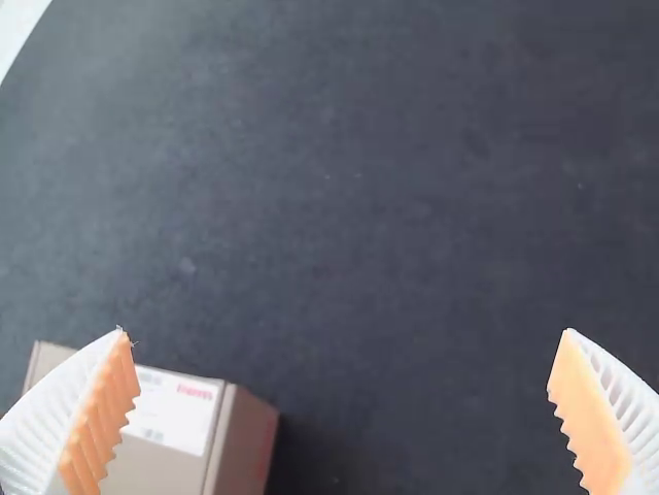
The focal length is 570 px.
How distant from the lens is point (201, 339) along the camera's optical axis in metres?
0.44

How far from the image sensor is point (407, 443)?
37.2 cm

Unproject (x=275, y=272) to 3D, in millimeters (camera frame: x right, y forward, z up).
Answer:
(-49, 456, -10)

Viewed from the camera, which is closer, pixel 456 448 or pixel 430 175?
pixel 456 448

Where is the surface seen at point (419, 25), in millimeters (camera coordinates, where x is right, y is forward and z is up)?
(88, 554, 250)

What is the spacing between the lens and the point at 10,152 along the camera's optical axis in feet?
2.07

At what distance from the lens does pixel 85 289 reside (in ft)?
1.62

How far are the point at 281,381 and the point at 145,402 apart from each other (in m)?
0.12

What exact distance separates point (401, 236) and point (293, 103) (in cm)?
18.7

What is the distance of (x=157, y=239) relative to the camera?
1.636ft

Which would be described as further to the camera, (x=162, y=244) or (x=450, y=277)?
(x=162, y=244)

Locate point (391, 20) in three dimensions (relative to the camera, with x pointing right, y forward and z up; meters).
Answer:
(0.059, 0.567, 0.261)

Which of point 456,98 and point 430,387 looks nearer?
point 430,387

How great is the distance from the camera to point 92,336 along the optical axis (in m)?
0.47

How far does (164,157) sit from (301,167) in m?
0.15

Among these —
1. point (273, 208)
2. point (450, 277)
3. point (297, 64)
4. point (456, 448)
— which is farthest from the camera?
point (297, 64)

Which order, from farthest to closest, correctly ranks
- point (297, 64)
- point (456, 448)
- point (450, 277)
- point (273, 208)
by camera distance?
point (297, 64) > point (273, 208) > point (450, 277) > point (456, 448)

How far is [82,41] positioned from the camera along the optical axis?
0.71 m

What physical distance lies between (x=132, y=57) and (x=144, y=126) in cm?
14.7

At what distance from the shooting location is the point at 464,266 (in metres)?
0.42

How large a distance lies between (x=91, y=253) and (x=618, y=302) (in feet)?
1.56

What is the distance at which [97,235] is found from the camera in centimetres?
52.0

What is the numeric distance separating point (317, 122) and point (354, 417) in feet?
0.90
